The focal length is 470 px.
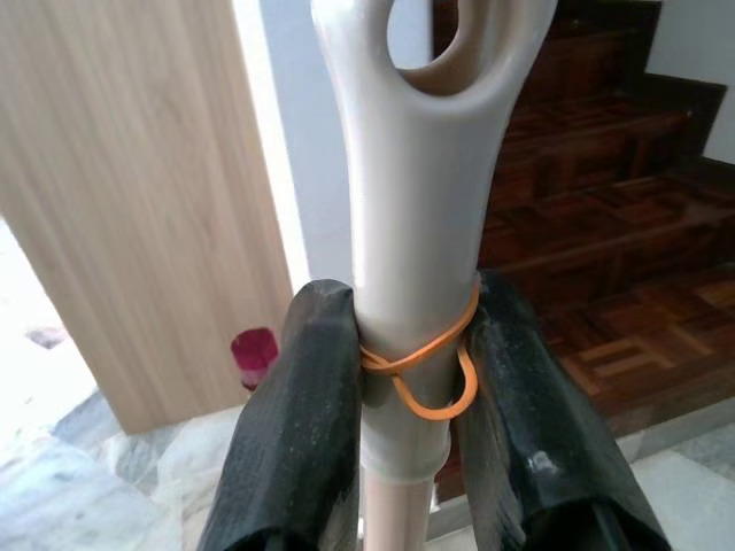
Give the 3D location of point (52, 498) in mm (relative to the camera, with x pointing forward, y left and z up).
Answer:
(1002, 687, -484)

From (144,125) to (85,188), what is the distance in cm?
16.1

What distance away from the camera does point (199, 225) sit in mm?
930

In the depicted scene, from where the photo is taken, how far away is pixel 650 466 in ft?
2.893

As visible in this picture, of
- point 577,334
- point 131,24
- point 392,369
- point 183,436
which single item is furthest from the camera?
point 183,436

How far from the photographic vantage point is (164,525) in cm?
92.0

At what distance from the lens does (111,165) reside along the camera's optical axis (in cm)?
84.2

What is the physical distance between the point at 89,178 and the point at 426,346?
3.096ft

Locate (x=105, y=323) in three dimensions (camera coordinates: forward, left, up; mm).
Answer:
(972, 557, -104)

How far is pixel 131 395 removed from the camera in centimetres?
107.5

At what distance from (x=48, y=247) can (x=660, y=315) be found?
1.199 m

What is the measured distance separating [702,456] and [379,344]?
108.3 cm

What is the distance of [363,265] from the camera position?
0.242 ft

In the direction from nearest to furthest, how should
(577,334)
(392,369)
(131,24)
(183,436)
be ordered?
1. (392,369)
2. (131,24)
3. (577,334)
4. (183,436)

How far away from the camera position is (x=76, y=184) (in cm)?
84.0

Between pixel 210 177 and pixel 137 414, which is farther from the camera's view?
pixel 137 414

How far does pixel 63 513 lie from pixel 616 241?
1.266 m

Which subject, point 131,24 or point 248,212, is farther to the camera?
point 248,212

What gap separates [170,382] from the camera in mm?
1086

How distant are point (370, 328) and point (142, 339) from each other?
3.507 ft

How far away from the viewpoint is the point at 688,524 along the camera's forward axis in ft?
2.609

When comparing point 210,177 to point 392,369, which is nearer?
point 392,369

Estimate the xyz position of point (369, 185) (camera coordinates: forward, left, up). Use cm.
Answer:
(6.7, 0.1, 1.3)
